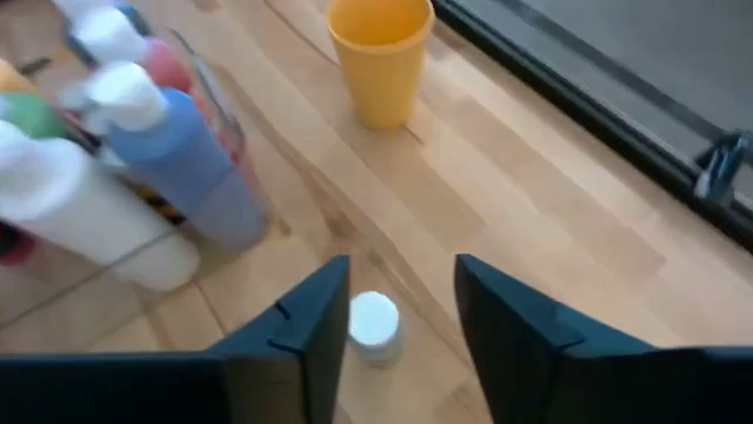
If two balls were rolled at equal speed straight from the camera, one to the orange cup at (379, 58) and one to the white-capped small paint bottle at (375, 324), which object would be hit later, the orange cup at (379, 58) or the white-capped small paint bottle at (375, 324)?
the orange cup
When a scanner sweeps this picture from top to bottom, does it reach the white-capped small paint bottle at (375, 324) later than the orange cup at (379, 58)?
yes
